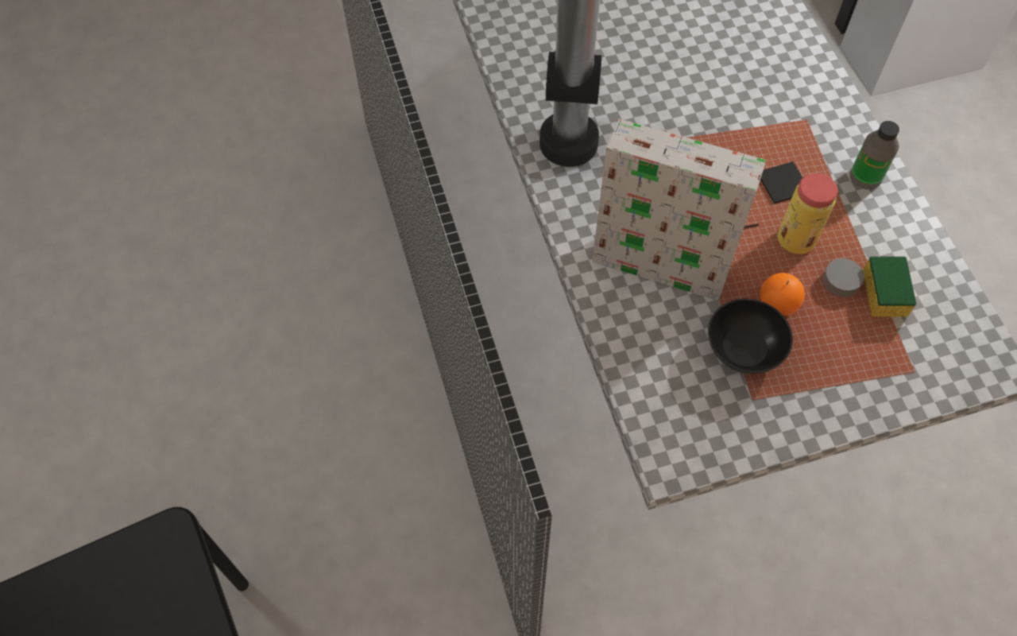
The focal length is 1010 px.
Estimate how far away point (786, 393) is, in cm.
147.9
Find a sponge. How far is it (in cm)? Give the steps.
Pixel: (889, 286)
Edge pixels: (883, 256), (895, 315)
Apparent span = sqrt((895 - 883)^2 + (315 - 256)^2) = 60 px
Real span ≈ 9.4 cm
Depth = focal length * real span / apparent span = 1010 * 9.4 / 60 = 158.2 cm
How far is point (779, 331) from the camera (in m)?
1.505
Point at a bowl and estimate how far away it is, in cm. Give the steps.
Pixel: (750, 335)
Edge pixels: (708, 336), (792, 336)
Apparent span = 792 - 708 = 84 px
Real span ≈ 12.3 cm
Depth = focal length * real span / apparent span = 1010 * 12.3 / 84 = 147.9 cm
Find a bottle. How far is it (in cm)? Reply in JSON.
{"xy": [875, 157], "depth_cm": 159.4}
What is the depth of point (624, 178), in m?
1.389
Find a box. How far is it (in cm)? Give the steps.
Pixel: (673, 207)
Edge pixels: (601, 187), (742, 230)
Apparent span = sqrt((742 - 601)^2 + (230 - 187)^2) = 147 px
Real span ≈ 20.4 cm
Depth = focal length * real span / apparent span = 1010 * 20.4 / 147 = 140.2 cm
